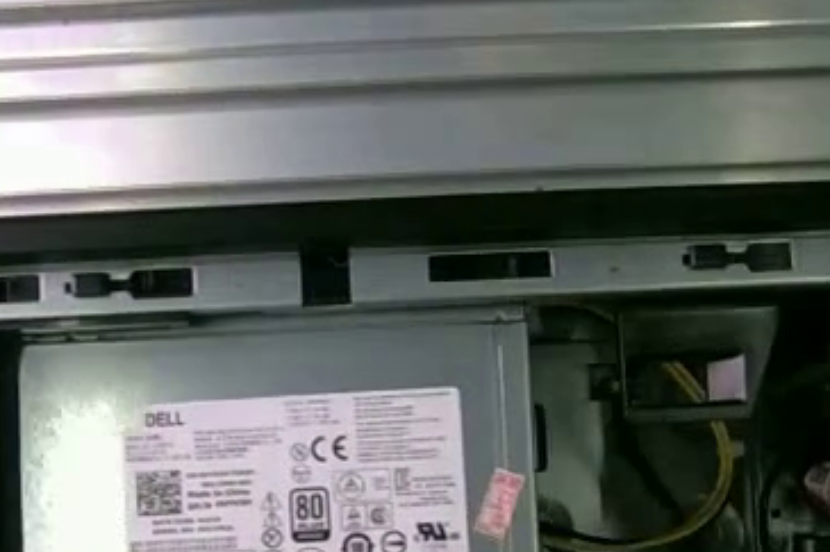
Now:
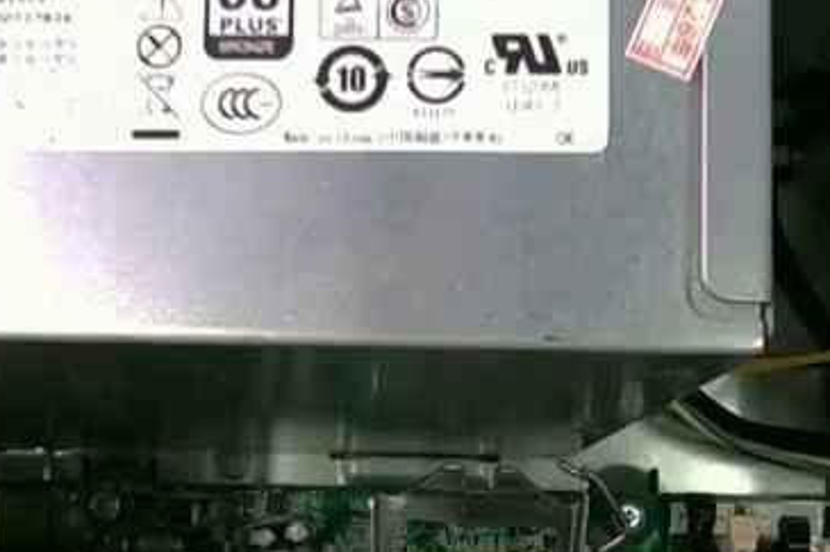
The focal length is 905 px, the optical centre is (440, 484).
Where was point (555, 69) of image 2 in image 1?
[445, 537]
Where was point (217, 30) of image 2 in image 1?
[296, 529]
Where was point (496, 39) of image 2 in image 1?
[418, 526]
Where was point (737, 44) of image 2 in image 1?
[522, 521]
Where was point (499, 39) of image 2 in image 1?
[419, 526]
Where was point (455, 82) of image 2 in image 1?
[402, 546]
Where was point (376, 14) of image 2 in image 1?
[365, 518]
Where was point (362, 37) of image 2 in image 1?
[360, 528]
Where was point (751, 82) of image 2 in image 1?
[529, 538]
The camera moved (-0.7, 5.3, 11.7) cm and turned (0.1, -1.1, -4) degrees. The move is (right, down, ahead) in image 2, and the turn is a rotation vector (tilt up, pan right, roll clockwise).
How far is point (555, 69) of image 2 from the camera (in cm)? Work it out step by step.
In image 1: (445, 537)
Lens distortion: small
Without the rotation = (445, 537) rotated by (-0.1, 1.1, 4) degrees = (459, 539)
Shift in y = 539 - 69 = 470 px
Pixels from centre = 539 - 484 = 55 px
Depth = (focal length × move down - pixels from centre × move ahead) / shift = (905 × 5.3 - 55 × 11.7) / 470 = (4796.5 - 643.5) / 470 = 4153 / 470 = 8.8 cm
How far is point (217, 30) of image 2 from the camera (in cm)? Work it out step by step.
In image 1: (296, 529)
Lens distortion: small
Without the rotation = (296, 529) rotated by (-0.1, 1.1, 4) degrees = (311, 521)
Shift in y = 521 - 30 = 491 px
Pixels from centre = 521 - 484 = 37 px
Depth = (focal length × move down - pixels from centre × move ahead) / shift = (905 × 5.3 - 37 × 11.7) / 491 = (4796.5 - 432.9) / 491 = 4363.6 / 491 = 8.9 cm
